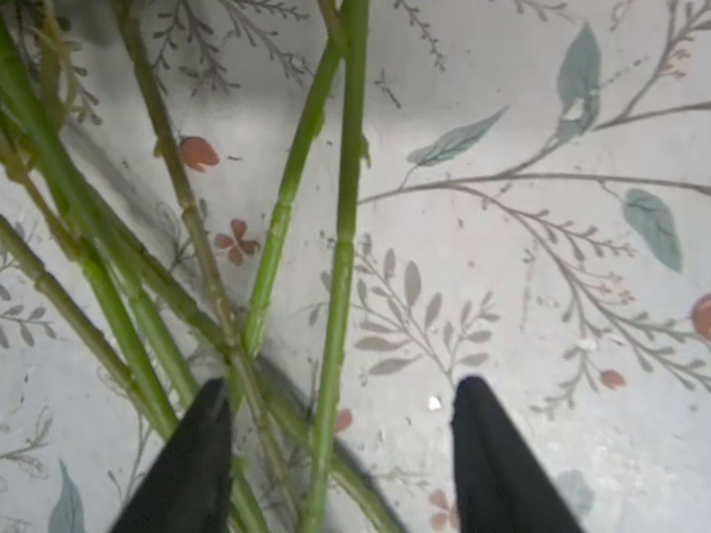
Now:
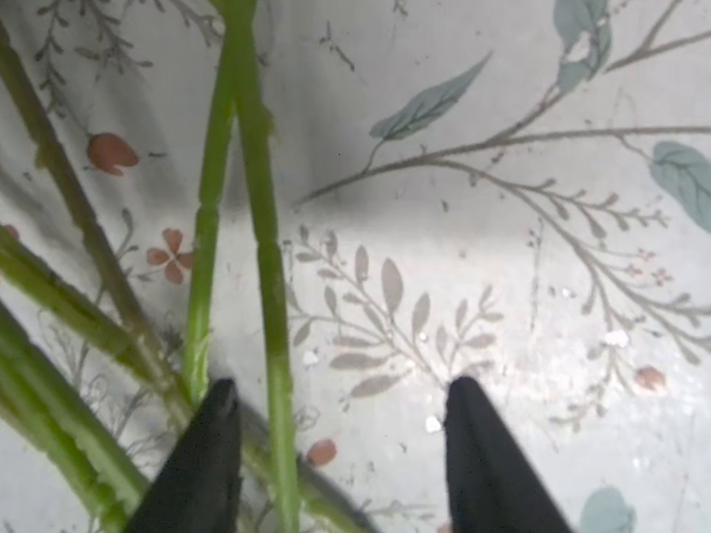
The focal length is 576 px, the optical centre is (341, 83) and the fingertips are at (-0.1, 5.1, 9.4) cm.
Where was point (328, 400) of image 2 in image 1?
[350, 375]
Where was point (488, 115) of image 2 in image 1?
[501, 154]
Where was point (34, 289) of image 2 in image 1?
[127, 256]
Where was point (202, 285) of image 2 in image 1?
[269, 266]
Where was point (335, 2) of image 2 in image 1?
[390, 54]
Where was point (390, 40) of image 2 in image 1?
[430, 88]
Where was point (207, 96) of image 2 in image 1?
[291, 116]
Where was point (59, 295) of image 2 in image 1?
[146, 264]
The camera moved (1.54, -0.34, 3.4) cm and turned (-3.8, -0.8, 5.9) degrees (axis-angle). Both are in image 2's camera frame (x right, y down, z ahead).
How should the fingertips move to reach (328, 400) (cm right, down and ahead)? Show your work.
Match in image 1: (350, 375)
Lens distortion: small
With the camera's turn undone = (350, 375) rotated by (3.8, 0.8, -5.9) degrees = (385, 326)
Parallax in y = 326 − 400 = -74 px
Pixels from centre = 326 − 83 = 243 px
Depth = (focal length × move down − pixels from centre × move ahead) ÷ parallax = (576 × (-0.34) − 243 × 3.4) ÷ (-74) = (-195.84 − 826.2) ÷ (-74) = -1022.04 ÷ (-74) = 13.8 cm
Right of the camera ≈ -0.3 cm
Down from the camera ≈ 7.1 cm
From the fingertips = (right, down, depth) − fingertips = (-0.3, 7.1, 13.8) − (-0.1, 5.1, 9.4) = (-0.2, 2.0, 4.4) cm
Is that point where the fingertips would close? no
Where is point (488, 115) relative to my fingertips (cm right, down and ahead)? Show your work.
Match in image 1: (501, 154)
Lens distortion: small
With the camera's turn undone = (501, 154) rotated by (3.8, 0.8, -5.9) degrees = (513, 99)
Parallax in x = 513 − 488 = 25 px
Pixels from centre = 513 − 341 = 172 px
Depth = (focal length × move right − pixels from centre × move ahead) ÷ parallax = (576 × 1.54 − 172 × 3.4) ÷ 25 = (887.04 − 584.8) ÷ 25 = 302.24 ÷ 25 = 12.1 cm
Right of the camera = (x − centre x) × depth ÷ focal length = (488 − 341) × 12.1 ÷ 576 = 3.1 cm
Down from the camera = (y − centre y) × depth ÷ focal length = (115 − 83) × 12.1 ÷ 576 = 0.7 cm
From the fingertips = (right, down, depth) − fingertips = (3.1, 0.7, 12.1) − (-0.1, 5.1, 9.4) = (3.2, -4.4, 2.7) cm
Is that point where the fingertips would close? no
